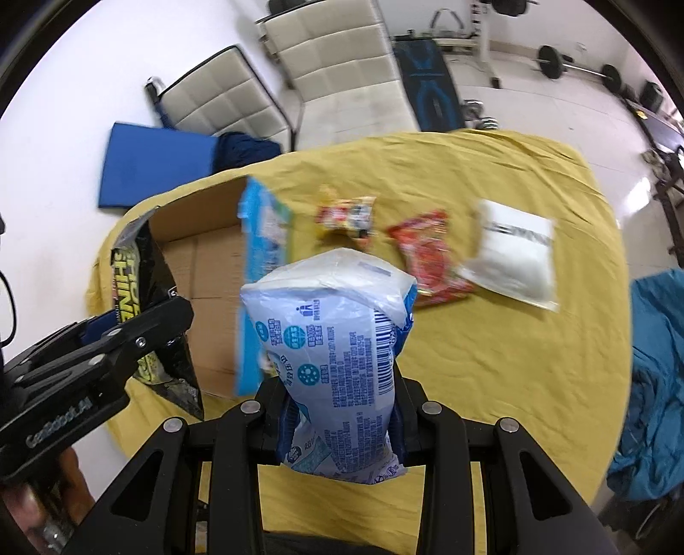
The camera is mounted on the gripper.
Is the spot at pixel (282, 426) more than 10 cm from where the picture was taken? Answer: No.
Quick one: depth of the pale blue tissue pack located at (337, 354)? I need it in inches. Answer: 2.8 in.
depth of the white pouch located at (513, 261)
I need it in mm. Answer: 254 mm.
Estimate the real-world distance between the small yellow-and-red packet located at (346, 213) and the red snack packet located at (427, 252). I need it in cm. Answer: 11.5 cm.
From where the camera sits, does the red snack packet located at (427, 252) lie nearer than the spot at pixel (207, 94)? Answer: Yes.
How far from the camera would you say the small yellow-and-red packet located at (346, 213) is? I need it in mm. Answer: 332 mm.
